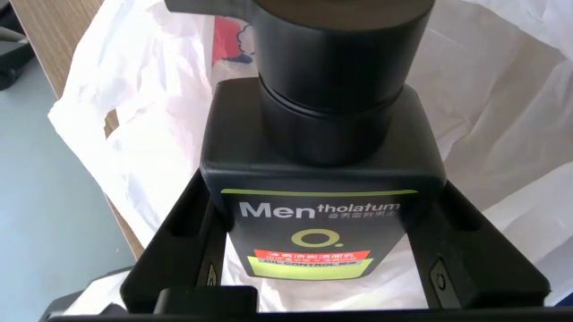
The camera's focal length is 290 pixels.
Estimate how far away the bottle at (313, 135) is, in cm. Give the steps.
Real span ≈ 6.6 cm
Opposite edges: (204, 143), (430, 128)
Apparent span = √((430 − 204)² + (143 − 128)²) = 226 px
Depth = focal length × real span ÷ apparent span = 290 × 6.6 ÷ 226 = 8.5 cm
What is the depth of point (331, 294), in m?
0.184
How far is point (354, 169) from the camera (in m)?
0.078
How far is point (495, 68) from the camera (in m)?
0.197
